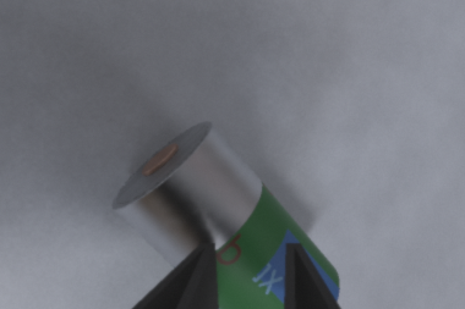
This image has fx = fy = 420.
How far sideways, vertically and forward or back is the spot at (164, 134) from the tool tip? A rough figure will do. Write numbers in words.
left: three centimetres, then up: three centimetres, then forward: three centimetres
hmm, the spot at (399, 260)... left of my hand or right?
right
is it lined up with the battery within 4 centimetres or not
yes
